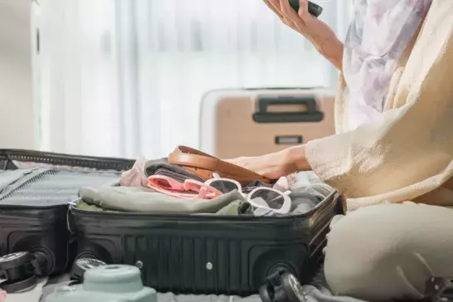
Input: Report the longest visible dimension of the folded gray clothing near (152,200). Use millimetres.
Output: 263 millimetres.
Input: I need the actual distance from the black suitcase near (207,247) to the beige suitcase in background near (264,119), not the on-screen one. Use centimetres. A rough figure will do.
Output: Close to 116 centimetres.
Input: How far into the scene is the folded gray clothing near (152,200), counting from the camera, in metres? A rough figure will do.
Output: Roughly 1.43 metres.
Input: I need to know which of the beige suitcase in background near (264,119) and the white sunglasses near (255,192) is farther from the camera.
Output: The beige suitcase in background is further.
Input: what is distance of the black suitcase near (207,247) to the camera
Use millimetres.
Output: Maybe 1399 millimetres.
